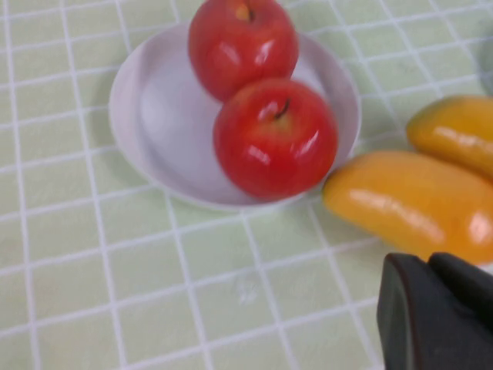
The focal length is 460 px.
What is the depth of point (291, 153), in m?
0.274
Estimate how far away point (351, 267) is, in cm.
30.8
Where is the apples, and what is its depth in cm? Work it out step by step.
Pixel: (276, 137)
Edges: (217, 157), (334, 118)
Size in the image = sqrt((334 - 217)^2 + (157 - 118)^2) = 123 px
Actual size ≈ 7.6 cm
Depth = focal length * actual size / size in the image = 460 * 7.6 / 123 = 28.4 cm
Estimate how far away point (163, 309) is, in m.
0.292
